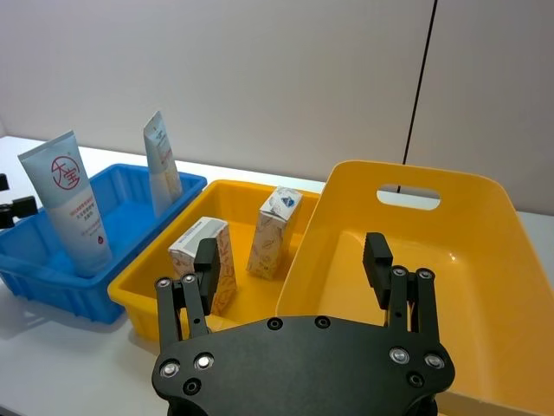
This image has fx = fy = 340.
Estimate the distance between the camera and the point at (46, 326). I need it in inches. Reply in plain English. The depth of the point at (46, 326) is 14.9 in.
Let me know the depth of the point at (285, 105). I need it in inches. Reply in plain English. The camera depth at the point at (285, 105) is 24.1 in.
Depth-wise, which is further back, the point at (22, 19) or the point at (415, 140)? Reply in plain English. In terms of distance to the camera, between the point at (22, 19) and the point at (415, 140) the larger belongs to the point at (22, 19).
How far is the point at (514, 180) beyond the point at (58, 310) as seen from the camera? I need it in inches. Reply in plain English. Along the viewing axis, the point at (514, 180) lies beyond the point at (58, 310) by 5.5 in.
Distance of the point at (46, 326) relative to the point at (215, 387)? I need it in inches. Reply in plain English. Between the point at (215, 387) and the point at (46, 326), the distance is 14.9 in.
